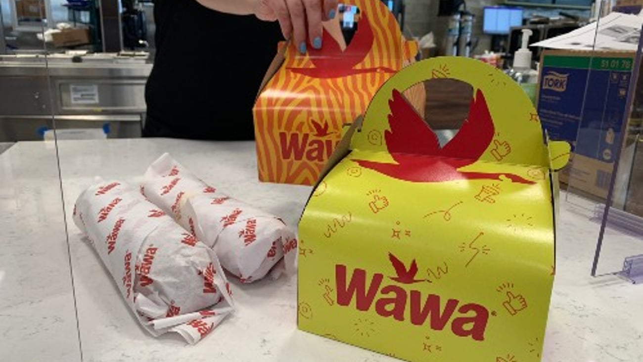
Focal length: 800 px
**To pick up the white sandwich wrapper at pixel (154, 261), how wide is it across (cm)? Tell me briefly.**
9.3 centimeters

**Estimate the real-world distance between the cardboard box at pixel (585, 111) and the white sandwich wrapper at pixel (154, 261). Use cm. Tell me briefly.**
Roughly 72.3 centimeters in a straight line.

